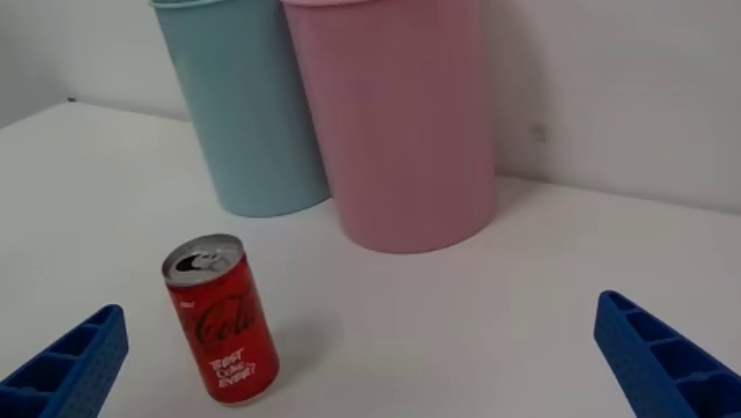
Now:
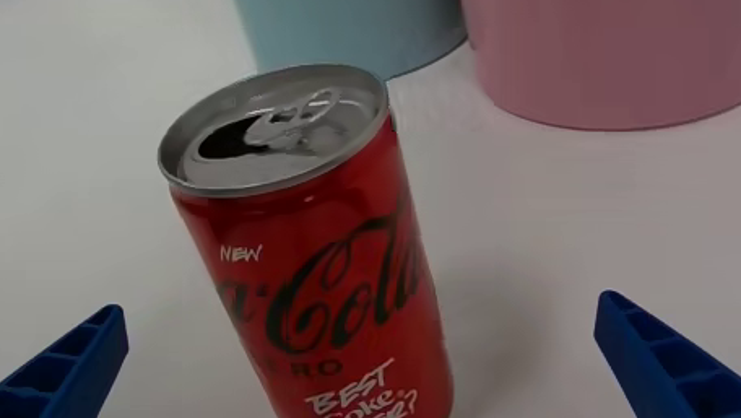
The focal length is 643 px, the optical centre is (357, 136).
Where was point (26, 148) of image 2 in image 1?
[67, 243]
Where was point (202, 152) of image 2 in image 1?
[177, 268]
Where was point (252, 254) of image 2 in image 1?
[191, 305]
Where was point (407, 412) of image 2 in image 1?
[251, 372]
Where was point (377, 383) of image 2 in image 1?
[237, 358]
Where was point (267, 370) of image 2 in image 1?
[195, 351]
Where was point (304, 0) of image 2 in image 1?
[242, 166]
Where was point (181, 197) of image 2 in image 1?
[167, 284]
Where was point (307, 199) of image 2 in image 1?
[210, 287]
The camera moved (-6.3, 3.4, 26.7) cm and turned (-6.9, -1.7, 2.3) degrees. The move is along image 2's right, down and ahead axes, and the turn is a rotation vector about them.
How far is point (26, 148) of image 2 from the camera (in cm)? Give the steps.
Match in image 1: (67, 243)
Lens distortion: small
With the camera's turn undone = (67, 243) rotated by (6.9, 1.7, -2.3) degrees = (96, 175)
Disparity in x = 96 − 26 = 70 px
Pixels from centre = 96 − 357 = -261 px
Depth = (focal length × move right − pixels from centre × move ahead) ÷ disparity = (643 × (-6.3) − (-261) × 26.7) ÷ 70 = (-4050.9 − (-6968.7)) ÷ 70 = 2917.8 ÷ 70 = 41.7 cm
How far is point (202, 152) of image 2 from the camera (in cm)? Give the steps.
Match in image 1: (177, 268)
Lens distortion: small
With the camera's turn undone = (177, 268) rotated by (6.9, 1.7, -2.3) degrees = (204, 195)
Disparity in y = 195 − 152 = 43 px
Pixels from centre = 195 − 136 = 59 px
Depth = (focal length × move down − pixels from centre × move ahead) ÷ disparity = (643 × 3.4 − 59 × 26.7) ÷ 43 = (2186.2 − 1575.3) ÷ 43 = 610.9 ÷ 43 = 14.2 cm
